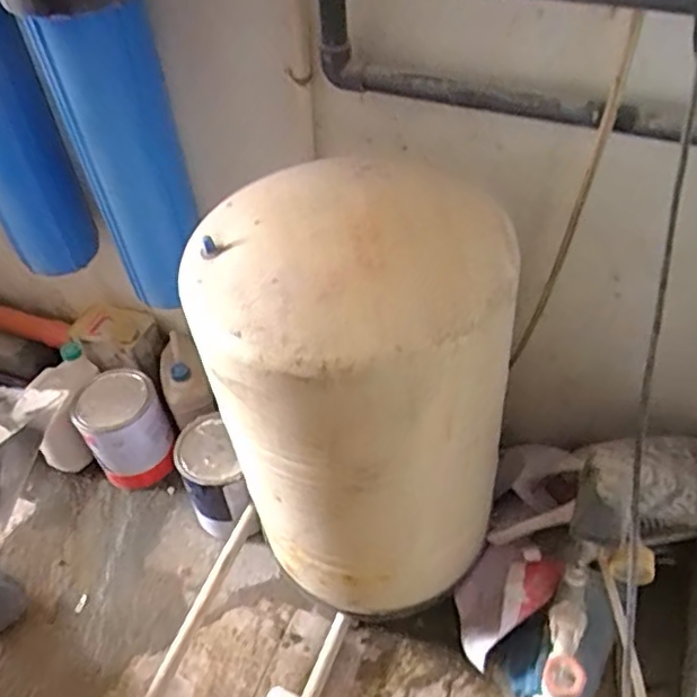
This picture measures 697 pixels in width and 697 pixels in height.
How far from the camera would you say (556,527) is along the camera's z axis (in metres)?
1.039

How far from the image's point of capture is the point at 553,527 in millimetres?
1042

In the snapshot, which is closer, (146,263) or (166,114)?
(166,114)

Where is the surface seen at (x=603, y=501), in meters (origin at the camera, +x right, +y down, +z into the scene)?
(0.298, 0.178, 0.768)

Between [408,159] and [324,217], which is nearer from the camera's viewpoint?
[324,217]

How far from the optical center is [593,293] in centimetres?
102.9

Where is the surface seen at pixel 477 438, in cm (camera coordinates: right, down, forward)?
(15.6, 10.9, 79.7)

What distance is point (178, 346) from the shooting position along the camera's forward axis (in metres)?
1.499

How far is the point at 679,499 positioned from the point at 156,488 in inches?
42.85

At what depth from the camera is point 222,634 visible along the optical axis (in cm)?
124.9

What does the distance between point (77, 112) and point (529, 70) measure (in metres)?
0.605

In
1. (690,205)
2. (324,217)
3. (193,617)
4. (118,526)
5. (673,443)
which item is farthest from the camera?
(118,526)

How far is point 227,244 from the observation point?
2.425ft

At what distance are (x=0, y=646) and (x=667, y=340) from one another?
1382mm

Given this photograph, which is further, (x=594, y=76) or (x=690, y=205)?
(x=690, y=205)

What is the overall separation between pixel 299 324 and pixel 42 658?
3.401 ft

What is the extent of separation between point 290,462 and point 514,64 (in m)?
0.521

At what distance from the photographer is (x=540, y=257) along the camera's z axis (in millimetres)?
1019

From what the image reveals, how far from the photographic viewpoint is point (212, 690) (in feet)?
3.867

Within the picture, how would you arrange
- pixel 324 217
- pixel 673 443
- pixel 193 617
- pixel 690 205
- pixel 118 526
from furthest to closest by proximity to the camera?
pixel 118 526
pixel 193 617
pixel 673 443
pixel 690 205
pixel 324 217

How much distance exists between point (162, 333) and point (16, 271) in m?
0.510

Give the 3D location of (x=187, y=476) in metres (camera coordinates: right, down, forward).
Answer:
(-0.301, 0.240, 1.235)

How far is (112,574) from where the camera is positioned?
139.1cm
